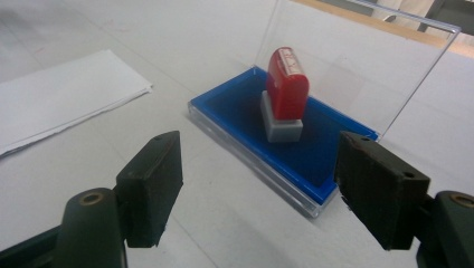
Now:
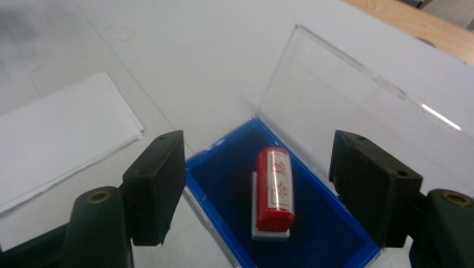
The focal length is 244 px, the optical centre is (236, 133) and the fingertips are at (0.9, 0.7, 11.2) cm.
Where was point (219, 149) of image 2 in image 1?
[226, 87]
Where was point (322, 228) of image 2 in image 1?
[327, 130]
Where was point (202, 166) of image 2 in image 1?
[214, 99]
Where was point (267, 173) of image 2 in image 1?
[282, 59]
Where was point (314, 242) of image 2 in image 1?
[322, 140]
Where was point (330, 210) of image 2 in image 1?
[330, 120]
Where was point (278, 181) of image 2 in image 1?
[292, 62]
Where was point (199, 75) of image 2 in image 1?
[196, 49]
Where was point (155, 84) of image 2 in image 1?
[158, 56]
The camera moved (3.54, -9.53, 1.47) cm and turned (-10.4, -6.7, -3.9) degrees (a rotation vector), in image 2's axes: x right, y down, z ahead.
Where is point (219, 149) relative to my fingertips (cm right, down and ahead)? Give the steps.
Match in image 1: (226, 87)
Lens distortion: small
Corrected for the turn = (226, 87) rotated by (10.4, 6.7, 3.9) degrees = (260, 39)
Parallax in y = 39 - 149 = -110 px
Pixels from centre = 39 - 133 = -94 px
Depth = (focal length * move down - pixels from centre * move ahead) / parallax = (244 * (-9.53) - (-94) * 1.47) / (-110) = (-2325.32 - (-138.18)) / (-110) = -2187.14 / (-110) = 19.9 cm
Right of the camera = (x - centre x) * depth / focal length = (219 - 236) * 19.9 / 244 = -1.4 cm
Down from the camera = (y - centre y) * depth / focal length = (149 - 133) * 19.9 / 244 = 1.3 cm
From the fingertips = (right, down, depth) - fingertips = (-1.4, 1.3, 19.9) - (0.9, 0.7, 11.2) = (-2.3, 0.6, 8.7) cm
Between the fingers? no
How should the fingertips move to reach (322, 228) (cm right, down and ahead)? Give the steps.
Match in image 1: (327, 130)
Lens distortion: small
Corrected for the turn = (327, 130) rotated by (10.4, 6.7, 3.9) degrees = (365, 91)
Parallax in y = 91 - 228 = -137 px
Pixels from centre = 91 - 133 = -42 px
Depth = (focal length * move down - pixels from centre * move ahead) / parallax = (244 * (-9.53) - (-42) * 1.47) / (-137) = (-2325.32 - (-61.74)) / (-137) = -2263.58 / (-137) = 16.5 cm
Right of the camera = (x - centre x) * depth / focal length = (322 - 236) * 16.5 / 244 = 5.8 cm
Down from the camera = (y - centre y) * depth / focal length = (228 - 133) * 16.5 / 244 = 6.4 cm
From the fingertips = (right, down, depth) - fingertips = (5.8, 6.4, 16.5) - (0.9, 0.7, 11.2) = (4.9, 5.7, 5.3) cm
Between the fingers? no
